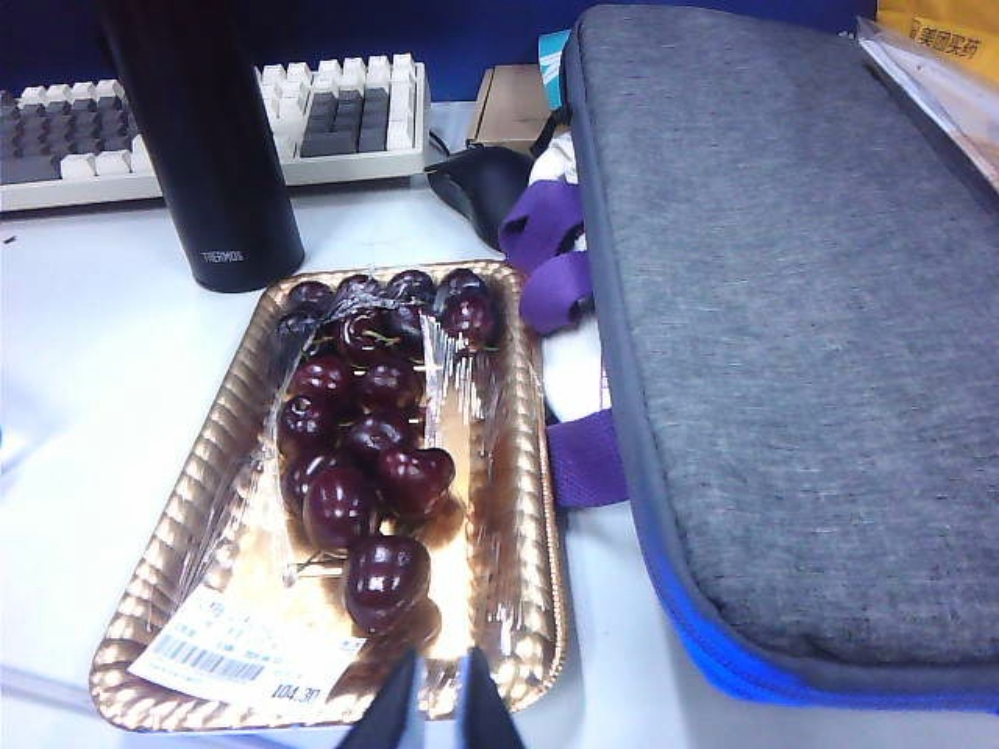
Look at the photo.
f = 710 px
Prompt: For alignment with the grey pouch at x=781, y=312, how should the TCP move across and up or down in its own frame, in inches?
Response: right by 4.0 in, down by 1.2 in

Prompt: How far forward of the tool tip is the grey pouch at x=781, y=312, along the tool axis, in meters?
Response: 0.162 m

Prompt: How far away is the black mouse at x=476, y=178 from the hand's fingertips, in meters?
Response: 0.390 m

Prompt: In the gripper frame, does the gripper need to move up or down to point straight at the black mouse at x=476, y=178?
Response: down

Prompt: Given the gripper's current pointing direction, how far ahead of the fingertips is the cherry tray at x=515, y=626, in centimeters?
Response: 8.3 cm

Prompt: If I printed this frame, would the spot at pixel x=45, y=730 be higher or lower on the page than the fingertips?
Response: lower

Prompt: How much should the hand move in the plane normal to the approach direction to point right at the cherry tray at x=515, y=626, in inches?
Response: right by 0.4 in, down by 3.9 in

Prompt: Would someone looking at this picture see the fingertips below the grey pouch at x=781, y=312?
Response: yes

